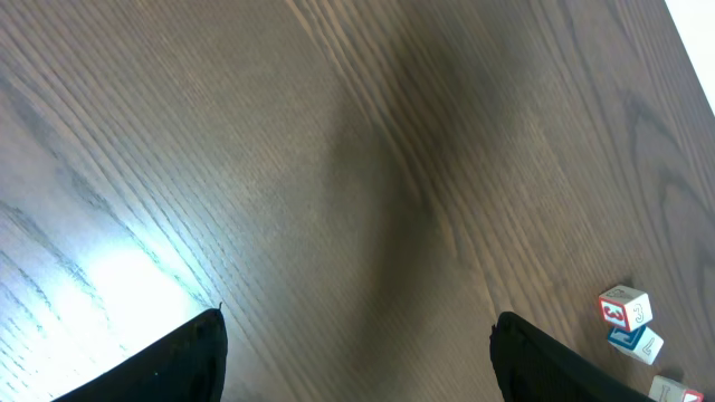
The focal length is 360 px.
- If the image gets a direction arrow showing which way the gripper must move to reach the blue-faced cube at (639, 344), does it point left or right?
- right
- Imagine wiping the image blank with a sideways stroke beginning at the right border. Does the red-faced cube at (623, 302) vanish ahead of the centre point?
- yes
